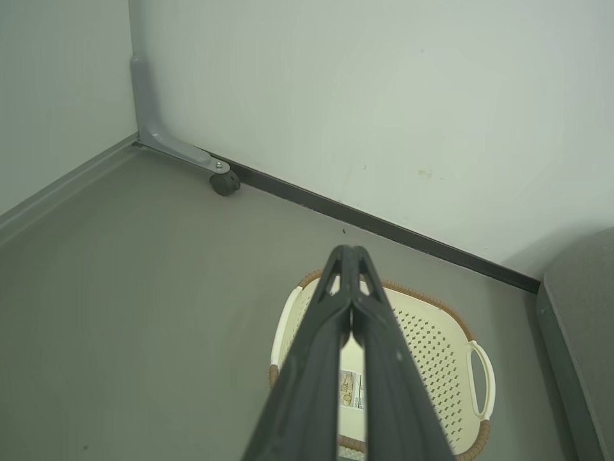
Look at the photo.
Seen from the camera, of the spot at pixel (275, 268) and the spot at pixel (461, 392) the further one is the spot at pixel (275, 268).
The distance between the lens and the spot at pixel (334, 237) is 74.5 centimetres.
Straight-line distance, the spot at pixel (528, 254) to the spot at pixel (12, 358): 100.0 centimetres.
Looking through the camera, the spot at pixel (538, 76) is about 49.0 centimetres away.
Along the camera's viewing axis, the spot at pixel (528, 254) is 71.0 centimetres out.
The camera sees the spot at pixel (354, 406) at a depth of 48.6 centimetres.
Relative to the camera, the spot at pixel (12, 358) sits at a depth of 44.6 centimetres.
